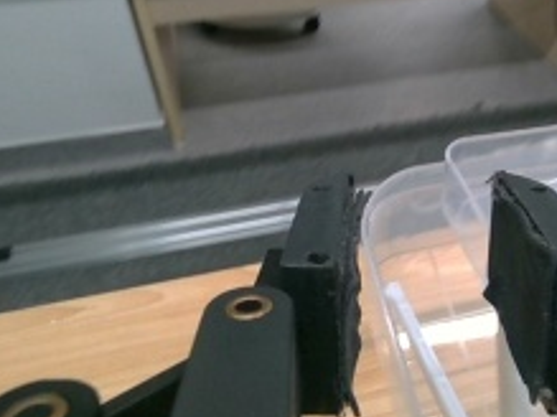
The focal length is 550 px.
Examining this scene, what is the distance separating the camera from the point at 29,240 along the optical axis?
1.293m

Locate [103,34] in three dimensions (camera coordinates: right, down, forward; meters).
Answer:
(-0.367, -0.373, 1.234)

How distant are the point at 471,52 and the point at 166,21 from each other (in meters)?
0.968

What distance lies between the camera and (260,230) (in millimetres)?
1242

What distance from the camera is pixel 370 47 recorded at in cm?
174.7

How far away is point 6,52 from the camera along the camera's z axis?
1232 mm

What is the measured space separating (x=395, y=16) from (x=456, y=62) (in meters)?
0.349

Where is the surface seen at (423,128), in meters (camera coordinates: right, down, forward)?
(0.392, -0.216, 1.441)

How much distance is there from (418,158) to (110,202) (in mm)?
742

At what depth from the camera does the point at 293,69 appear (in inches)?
66.24

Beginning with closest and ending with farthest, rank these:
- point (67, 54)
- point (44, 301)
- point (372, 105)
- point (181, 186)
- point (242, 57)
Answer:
1. point (44, 301)
2. point (67, 54)
3. point (181, 186)
4. point (372, 105)
5. point (242, 57)

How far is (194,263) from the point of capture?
1.199m

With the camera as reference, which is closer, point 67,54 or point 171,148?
point 67,54

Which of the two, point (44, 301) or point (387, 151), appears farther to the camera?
point (387, 151)

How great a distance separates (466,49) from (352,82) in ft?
1.375

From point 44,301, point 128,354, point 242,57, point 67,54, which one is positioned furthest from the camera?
point 242,57

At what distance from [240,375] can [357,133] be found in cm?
141.9

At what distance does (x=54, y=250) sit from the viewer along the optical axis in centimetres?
125.1

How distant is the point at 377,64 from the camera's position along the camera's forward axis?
65.87 inches

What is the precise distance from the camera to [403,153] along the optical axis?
1.379 metres

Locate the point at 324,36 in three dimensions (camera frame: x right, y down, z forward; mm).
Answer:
(155, -569, 1808)

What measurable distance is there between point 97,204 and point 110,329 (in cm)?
102.1

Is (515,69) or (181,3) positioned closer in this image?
(181,3)
